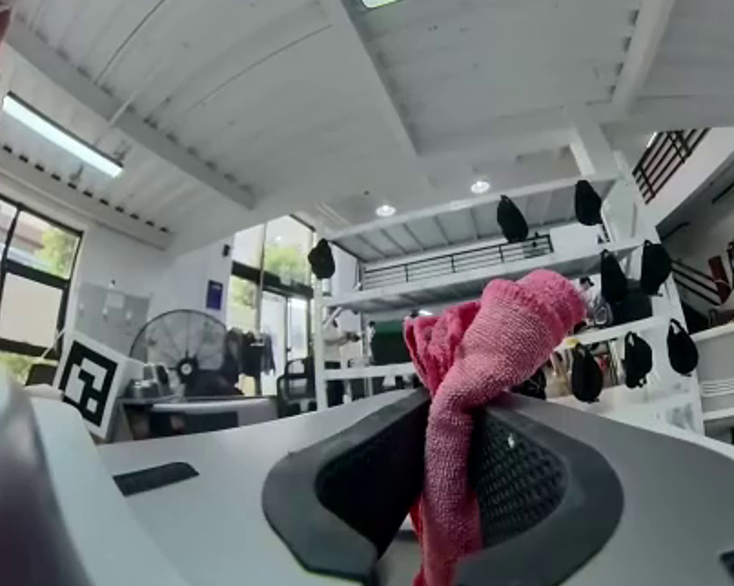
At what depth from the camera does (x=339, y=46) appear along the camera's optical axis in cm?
140.6

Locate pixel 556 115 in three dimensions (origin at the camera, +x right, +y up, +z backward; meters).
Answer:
(1.540, 1.522, -1.663)

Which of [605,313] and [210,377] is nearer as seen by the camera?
[605,313]

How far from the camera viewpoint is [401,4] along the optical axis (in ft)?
3.607

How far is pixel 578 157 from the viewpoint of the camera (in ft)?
5.379

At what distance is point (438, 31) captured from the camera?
124.7 cm

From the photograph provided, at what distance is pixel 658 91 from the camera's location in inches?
44.35

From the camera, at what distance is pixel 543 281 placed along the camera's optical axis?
0.093 metres

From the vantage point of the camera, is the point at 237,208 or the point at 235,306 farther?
the point at 235,306

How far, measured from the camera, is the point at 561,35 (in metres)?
1.047

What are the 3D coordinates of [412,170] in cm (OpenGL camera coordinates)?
(37.0, 109.6, -228.5)

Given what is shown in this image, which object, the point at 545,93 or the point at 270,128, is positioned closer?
the point at 545,93

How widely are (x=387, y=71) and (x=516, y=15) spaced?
959mm

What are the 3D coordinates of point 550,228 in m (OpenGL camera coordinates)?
(1.355, 0.469, -1.702)

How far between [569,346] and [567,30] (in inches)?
81.12

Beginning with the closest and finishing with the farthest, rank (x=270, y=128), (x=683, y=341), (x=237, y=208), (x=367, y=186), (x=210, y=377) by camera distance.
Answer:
(x=683, y=341) → (x=270, y=128) → (x=367, y=186) → (x=237, y=208) → (x=210, y=377)

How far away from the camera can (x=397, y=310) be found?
213.5cm

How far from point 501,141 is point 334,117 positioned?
1.421 meters

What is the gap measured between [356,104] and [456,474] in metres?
2.363

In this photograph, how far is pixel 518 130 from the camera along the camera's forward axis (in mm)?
1822

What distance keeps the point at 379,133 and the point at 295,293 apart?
4.430 metres

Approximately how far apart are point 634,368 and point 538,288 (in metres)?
1.339

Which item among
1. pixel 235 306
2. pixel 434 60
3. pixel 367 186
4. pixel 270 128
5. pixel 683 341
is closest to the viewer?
pixel 683 341
